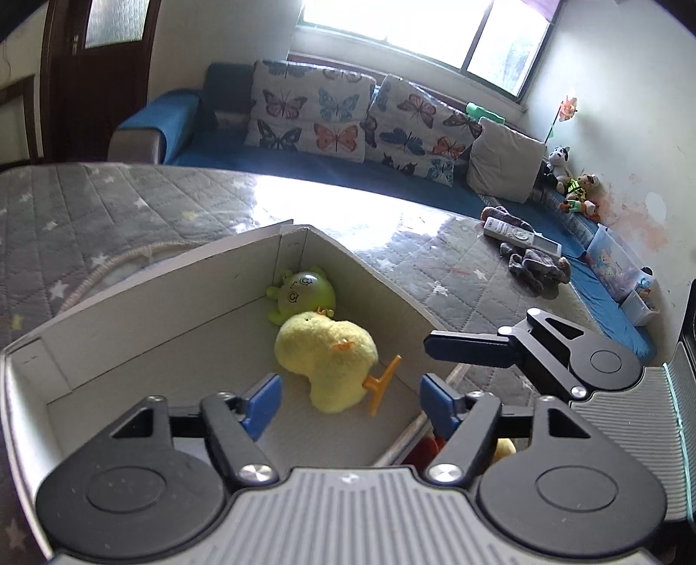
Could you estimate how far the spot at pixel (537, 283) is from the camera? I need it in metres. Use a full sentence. The range from the camera to the spot at pixel (537, 283) is 0.482 metres.
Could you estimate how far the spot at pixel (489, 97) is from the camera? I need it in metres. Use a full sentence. The range from the camera to the spot at pixel (489, 97) is 2.201 metres.
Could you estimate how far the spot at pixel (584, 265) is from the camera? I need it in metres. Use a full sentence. The range from the camera to the spot at pixel (584, 265) is 1.546 metres.
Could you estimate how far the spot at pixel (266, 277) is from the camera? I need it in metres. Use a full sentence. The range from the camera to the spot at pixel (266, 277) is 0.293 metres.
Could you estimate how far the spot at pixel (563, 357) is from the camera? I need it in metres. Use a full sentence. The range from the camera to the spot at pixel (563, 357) is 0.146 metres.
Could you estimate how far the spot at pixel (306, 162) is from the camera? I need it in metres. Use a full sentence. The range from the camera to the spot at pixel (306, 162) is 1.352 metres.
